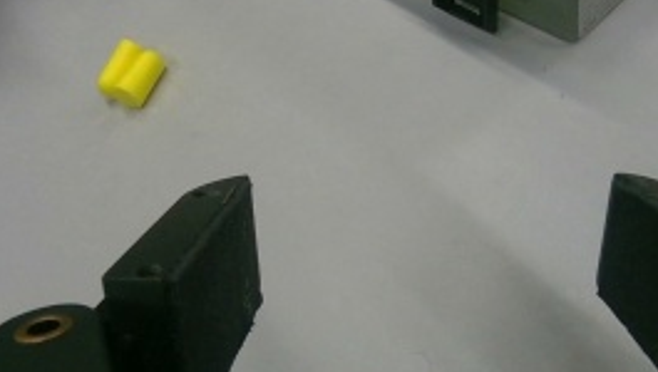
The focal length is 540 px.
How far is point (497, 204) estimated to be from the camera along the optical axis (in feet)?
0.481

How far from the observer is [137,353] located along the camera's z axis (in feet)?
0.235

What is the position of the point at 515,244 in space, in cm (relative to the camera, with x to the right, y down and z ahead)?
(5.0, 1.5, 13.9)

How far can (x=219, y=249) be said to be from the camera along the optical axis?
8.4 cm

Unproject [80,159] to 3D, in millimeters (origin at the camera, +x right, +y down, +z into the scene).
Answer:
(-98, -10, 229)

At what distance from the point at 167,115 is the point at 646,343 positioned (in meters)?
0.190

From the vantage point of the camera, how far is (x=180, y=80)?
0.232m

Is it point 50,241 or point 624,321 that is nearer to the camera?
point 624,321

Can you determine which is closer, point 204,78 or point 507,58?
point 507,58

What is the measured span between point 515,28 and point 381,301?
0.103 metres

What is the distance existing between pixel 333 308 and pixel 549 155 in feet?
0.246

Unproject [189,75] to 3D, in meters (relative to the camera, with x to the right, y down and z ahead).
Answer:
(-0.055, -0.045, 0.231)

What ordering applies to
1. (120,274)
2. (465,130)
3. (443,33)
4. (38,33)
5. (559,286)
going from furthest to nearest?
(38,33) → (443,33) → (465,130) → (559,286) → (120,274)

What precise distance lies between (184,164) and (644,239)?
0.525ft

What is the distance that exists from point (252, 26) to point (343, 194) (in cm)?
10.0

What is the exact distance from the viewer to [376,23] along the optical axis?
0.673 ft

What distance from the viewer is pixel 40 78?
27.4cm

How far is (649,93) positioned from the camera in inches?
5.77

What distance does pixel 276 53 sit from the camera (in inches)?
8.57

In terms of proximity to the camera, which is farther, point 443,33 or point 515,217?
point 443,33

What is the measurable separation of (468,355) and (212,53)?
16.5cm

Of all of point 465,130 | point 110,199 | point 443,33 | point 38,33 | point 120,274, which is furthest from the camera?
point 38,33

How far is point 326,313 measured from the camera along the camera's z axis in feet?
0.492
